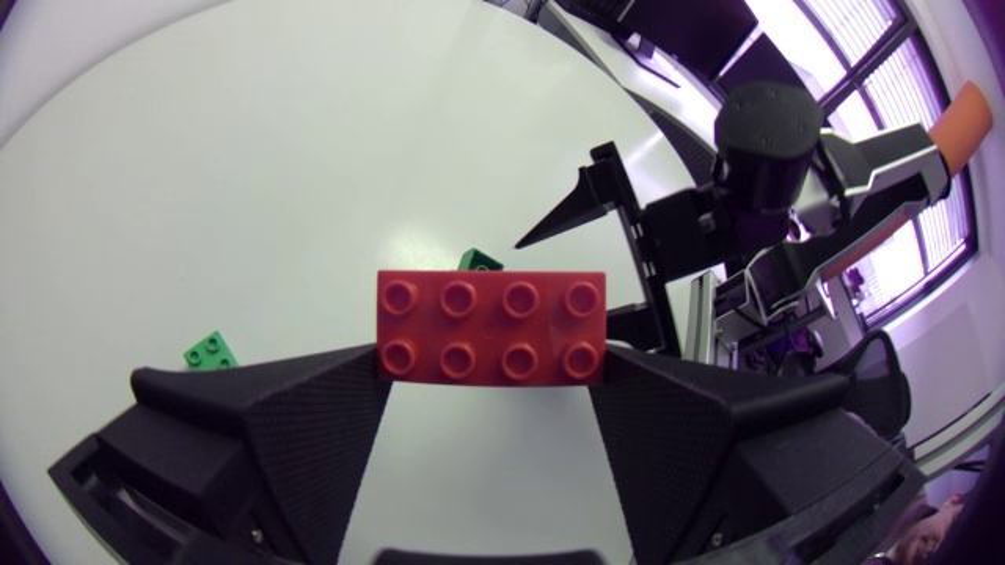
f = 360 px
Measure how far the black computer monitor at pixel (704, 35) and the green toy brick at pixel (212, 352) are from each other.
62.1in.
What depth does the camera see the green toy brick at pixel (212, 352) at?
6.6in.
